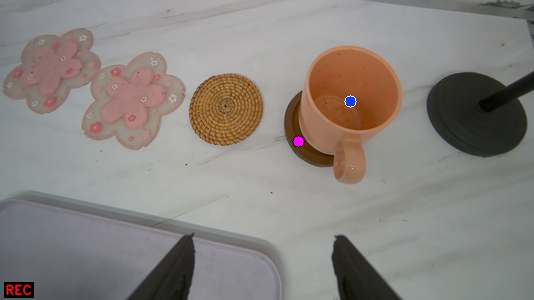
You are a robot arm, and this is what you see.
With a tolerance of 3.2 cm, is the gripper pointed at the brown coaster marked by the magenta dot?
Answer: no
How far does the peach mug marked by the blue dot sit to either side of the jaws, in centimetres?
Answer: 11.3 cm right
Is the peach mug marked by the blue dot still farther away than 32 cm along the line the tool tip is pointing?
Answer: no
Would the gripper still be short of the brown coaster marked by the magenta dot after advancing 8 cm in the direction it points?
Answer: yes
